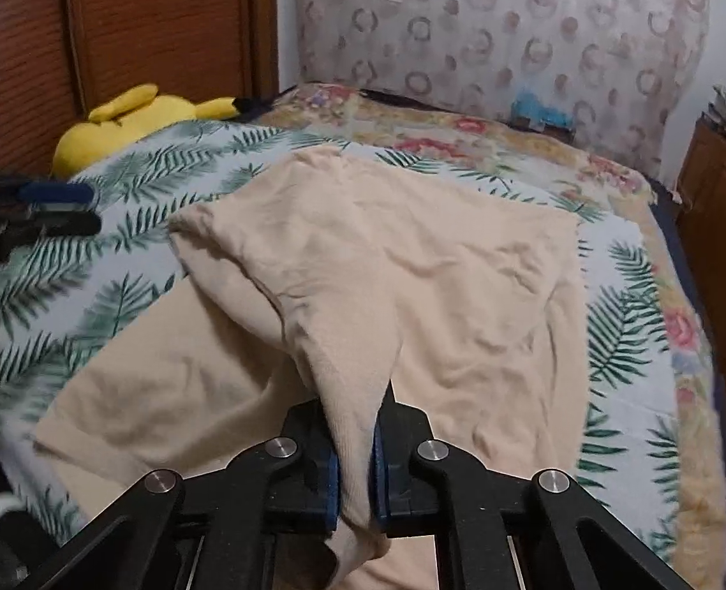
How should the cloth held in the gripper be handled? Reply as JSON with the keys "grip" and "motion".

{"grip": "firm enough to hold the fabric without tearing it", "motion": "lift and move slowly so the cloth does not bunch up or snag"}

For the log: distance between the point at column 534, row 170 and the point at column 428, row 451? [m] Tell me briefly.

Around 1.216 m, point to point.

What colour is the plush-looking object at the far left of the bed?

It is mostly yellow.

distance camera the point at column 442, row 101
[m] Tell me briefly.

Somewhere near 1.945 m.

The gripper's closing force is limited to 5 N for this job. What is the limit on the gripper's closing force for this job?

The closing force is limited to 5 N.

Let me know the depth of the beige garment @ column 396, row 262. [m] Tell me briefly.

About 0.294 m from the camera.

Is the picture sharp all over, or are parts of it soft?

It is somewhat soft and grainy, with blur at the left edge and in the background.

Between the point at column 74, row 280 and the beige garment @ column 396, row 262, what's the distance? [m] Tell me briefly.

Close to 0.273 m.

